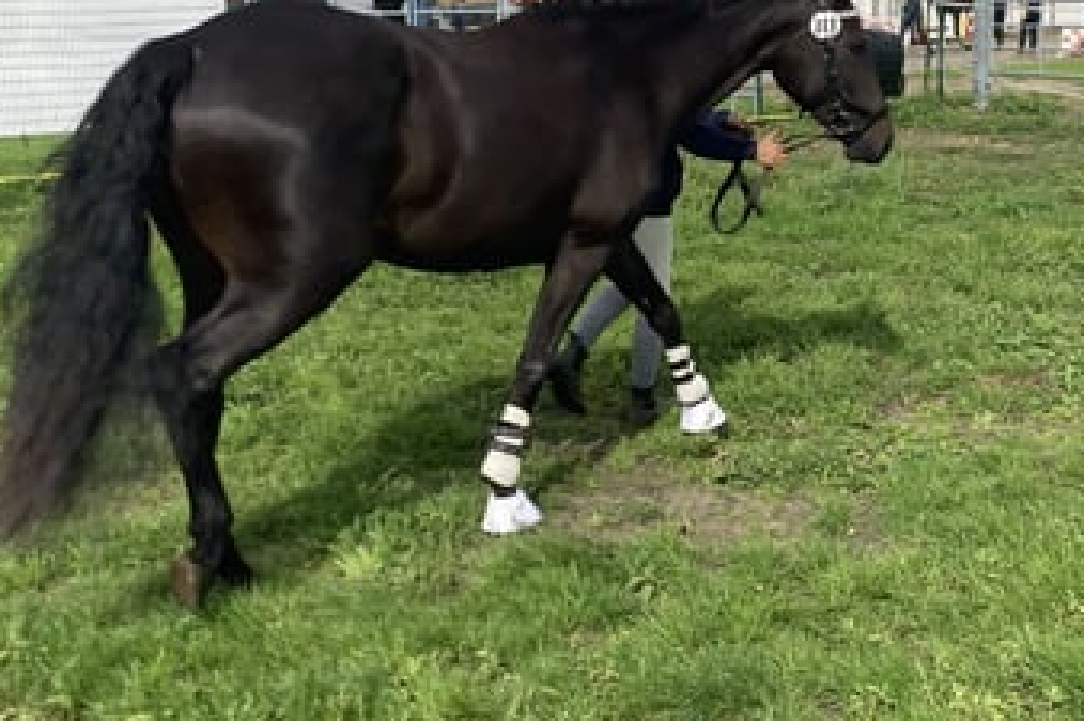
Can u tell how long the dark brown horse is
about 2.55 m
